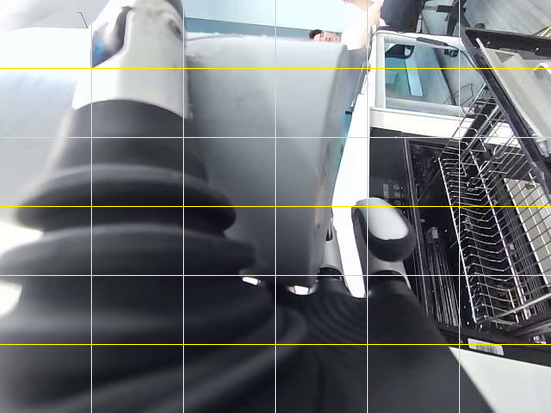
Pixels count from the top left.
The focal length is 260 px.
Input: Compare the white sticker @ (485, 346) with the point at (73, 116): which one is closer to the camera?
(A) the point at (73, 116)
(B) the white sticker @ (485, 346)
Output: (A) the point at (73, 116)
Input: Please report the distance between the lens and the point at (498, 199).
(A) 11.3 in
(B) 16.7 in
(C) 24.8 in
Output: (C) 24.8 in
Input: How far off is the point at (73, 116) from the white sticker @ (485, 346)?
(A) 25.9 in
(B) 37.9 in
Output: (A) 25.9 in
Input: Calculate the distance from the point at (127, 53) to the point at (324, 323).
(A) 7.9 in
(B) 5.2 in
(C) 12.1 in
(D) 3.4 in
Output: (D) 3.4 in
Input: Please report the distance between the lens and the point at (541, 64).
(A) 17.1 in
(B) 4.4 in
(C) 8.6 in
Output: (A) 17.1 in
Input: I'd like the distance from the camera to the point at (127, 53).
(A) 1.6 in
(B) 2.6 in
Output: (B) 2.6 in
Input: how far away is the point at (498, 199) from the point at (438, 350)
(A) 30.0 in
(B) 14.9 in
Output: (A) 30.0 in
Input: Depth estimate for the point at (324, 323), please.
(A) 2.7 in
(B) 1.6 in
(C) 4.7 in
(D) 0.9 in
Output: (A) 2.7 in
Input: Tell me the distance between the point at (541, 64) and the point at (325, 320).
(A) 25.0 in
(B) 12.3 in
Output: (A) 25.0 in
